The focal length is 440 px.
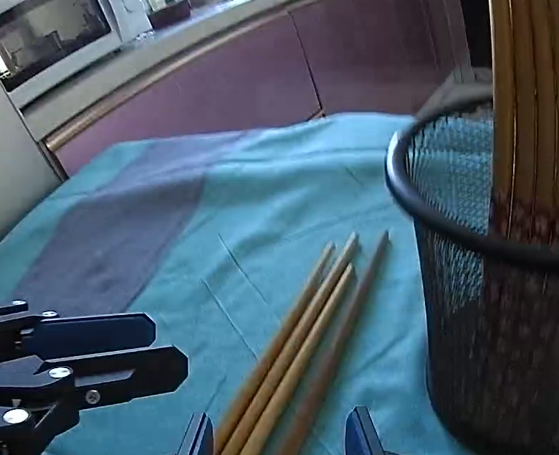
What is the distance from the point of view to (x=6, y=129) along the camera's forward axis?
0.492m

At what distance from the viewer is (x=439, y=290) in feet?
0.366

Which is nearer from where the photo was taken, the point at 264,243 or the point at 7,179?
the point at 264,243

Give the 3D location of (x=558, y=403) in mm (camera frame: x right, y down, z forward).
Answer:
(82, 47, 101)

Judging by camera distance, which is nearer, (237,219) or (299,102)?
(237,219)

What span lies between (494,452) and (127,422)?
162mm

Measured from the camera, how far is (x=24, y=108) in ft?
2.560

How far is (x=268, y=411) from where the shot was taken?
0.162 meters

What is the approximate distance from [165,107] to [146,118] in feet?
0.172

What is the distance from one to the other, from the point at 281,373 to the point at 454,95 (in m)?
2.305

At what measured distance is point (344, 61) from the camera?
1.323 metres

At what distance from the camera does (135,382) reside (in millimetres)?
129

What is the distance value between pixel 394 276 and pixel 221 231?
12.5 centimetres

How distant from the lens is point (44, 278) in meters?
0.326

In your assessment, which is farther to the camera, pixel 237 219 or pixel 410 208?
pixel 237 219

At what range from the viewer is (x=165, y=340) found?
0.224 m

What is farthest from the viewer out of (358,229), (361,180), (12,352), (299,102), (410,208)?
(299,102)

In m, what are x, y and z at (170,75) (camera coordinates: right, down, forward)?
(-0.207, -0.302, 0.807)

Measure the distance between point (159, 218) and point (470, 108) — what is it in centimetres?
25.4

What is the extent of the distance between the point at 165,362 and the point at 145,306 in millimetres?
121

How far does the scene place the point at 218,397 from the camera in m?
0.183

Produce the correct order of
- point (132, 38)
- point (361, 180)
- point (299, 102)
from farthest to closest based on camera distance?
point (299, 102)
point (132, 38)
point (361, 180)

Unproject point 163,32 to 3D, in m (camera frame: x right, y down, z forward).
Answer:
(-0.258, -0.456, 0.918)
